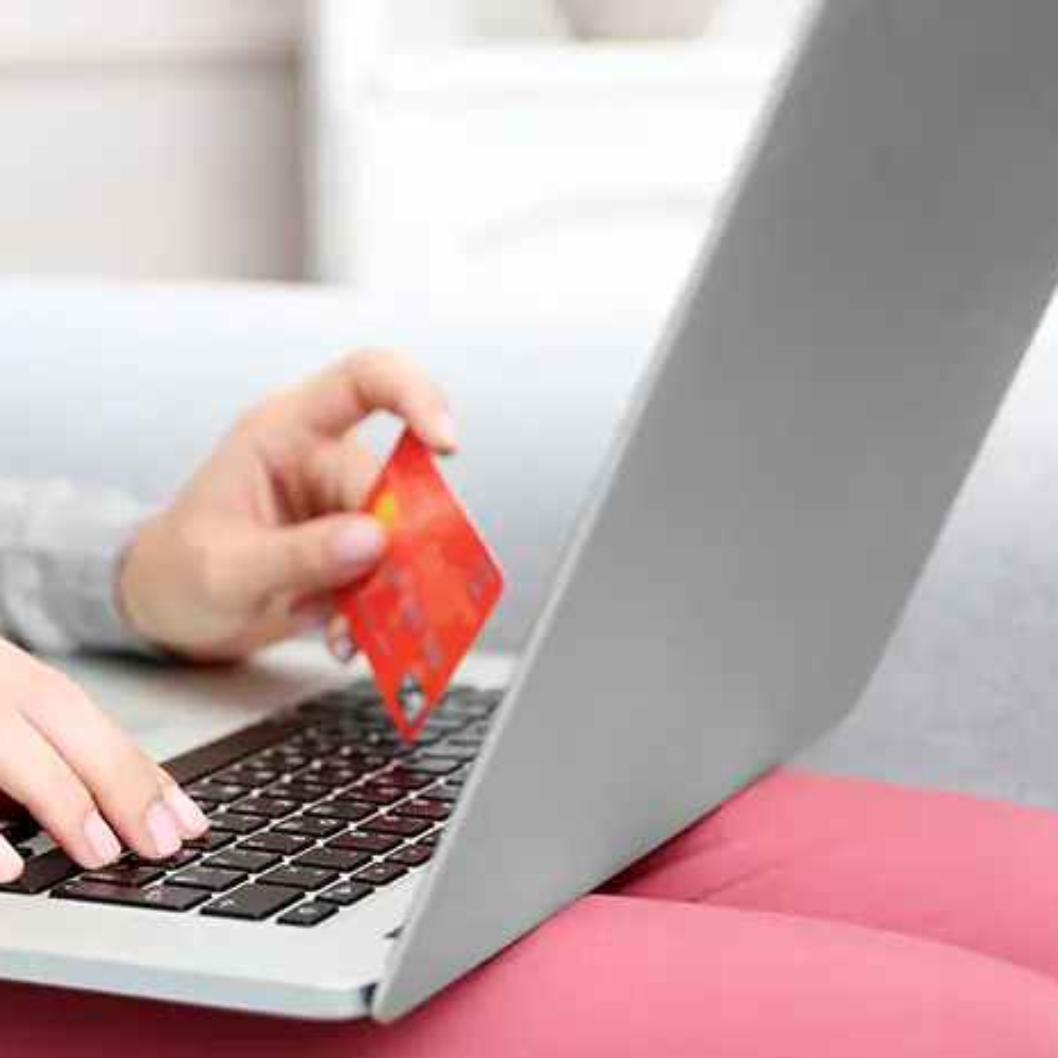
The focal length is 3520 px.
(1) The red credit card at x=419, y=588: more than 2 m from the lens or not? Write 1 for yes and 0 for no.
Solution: 0
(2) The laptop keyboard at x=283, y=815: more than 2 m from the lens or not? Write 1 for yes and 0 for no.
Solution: 0
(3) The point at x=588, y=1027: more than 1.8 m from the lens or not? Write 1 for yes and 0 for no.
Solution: 0
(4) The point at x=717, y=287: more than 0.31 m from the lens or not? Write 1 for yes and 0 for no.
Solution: 1
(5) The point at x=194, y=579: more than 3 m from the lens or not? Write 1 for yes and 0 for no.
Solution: 0
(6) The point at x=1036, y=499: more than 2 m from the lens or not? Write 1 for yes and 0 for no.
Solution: 0
